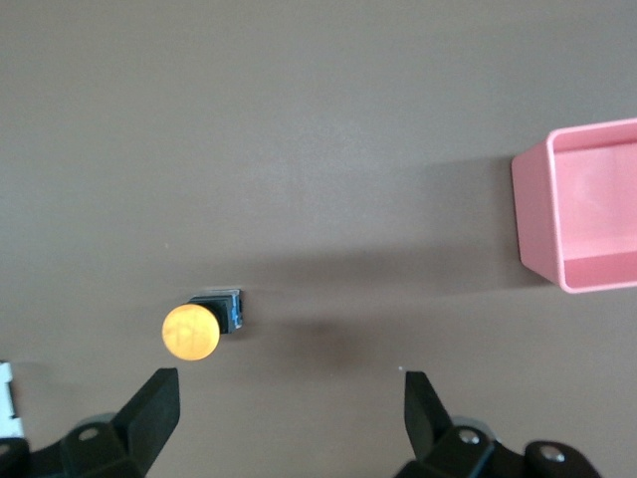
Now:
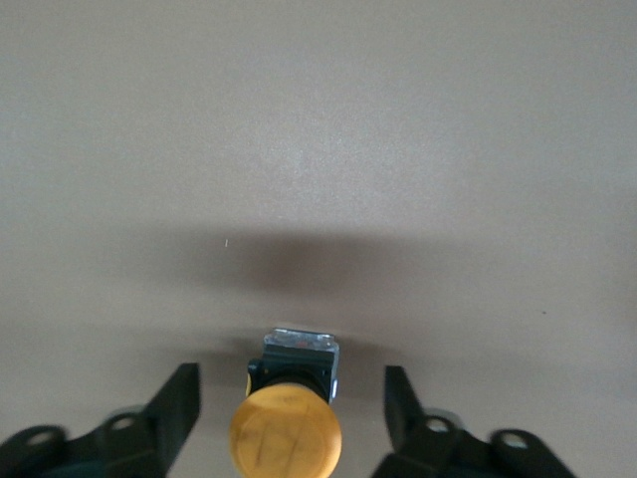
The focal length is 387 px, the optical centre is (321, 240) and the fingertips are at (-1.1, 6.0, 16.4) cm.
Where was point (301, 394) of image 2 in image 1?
[194, 307]
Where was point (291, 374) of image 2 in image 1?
[198, 304]
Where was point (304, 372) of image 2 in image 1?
[208, 304]
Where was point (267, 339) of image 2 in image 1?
[196, 294]
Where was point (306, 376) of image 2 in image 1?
[208, 305]
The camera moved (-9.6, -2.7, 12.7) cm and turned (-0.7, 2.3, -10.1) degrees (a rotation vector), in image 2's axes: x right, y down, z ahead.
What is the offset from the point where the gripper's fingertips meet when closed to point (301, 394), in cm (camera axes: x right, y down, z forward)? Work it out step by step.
Same point in image 1: (194, 307)
Lens distortion: small
Corrected for the turn = (194, 307) rotated by (0.7, -2.3, 10.1) degrees = (167, 278)
Parallax in x = 167 - 301 = -134 px
Pixels from centre = 167 - 321 = -154 px
Depth = (focal length * move right - pixels from centre * move ahead) / parallax = (387 * (-9.6) - (-154) * 12.7) / (-134) = (-3715.2 - (-1955.8)) / (-134) = -1759.4 / (-134) = 13.1 cm
Right of the camera = (x - centre x) * depth / focal length = (301 - 321) * 13.1 / 387 = -0.7 cm
Down from the camera = (y - centre y) * depth / focal length = (394 - 240) * 13.1 / 387 = 5.2 cm
Offset = (right, down, depth) - fingertips = (-0.7, 5.2, 13.1) - (-1.1, 6.0, 16.4) = (0.4, -0.8, -3.3) cm
Between the fingers? maybe
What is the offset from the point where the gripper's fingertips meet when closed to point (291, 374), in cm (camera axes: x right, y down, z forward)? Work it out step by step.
Same point in image 1: (198, 304)
Lens distortion: small
Corrected for the turn = (198, 304) rotated by (0.7, -2.3, 10.1) degrees = (172, 276)
Parallax in x = 172 - 291 = -119 px
Pixels from centre = 172 - 321 = -149 px
Depth = (focal length * move right - pixels from centre * move ahead) / parallax = (387 * (-9.6) - (-149) * 12.7) / (-119) = (-3715.2 - (-1892.3)) / (-119) = -1822.9 / (-119) = 15.3 cm
Right of the camera = (x - centre x) * depth / focal length = (291 - 321) * 15.3 / 387 = -1.2 cm
Down from the camera = (y - centre y) * depth / focal length = (374 - 240) * 15.3 / 387 = 5.3 cm
Offset = (right, down, depth) - fingertips = (-1.2, 5.3, 15.3) - (-1.1, 6.0, 16.4) = (-0.1, -0.7, -1.1) cm
Between the fingers? yes
